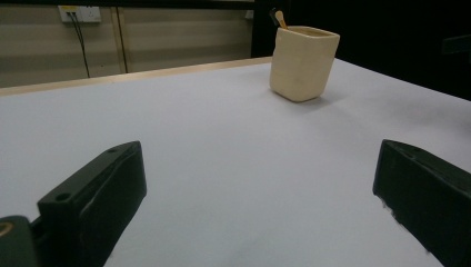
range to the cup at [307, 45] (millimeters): 360
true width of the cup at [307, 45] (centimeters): 10
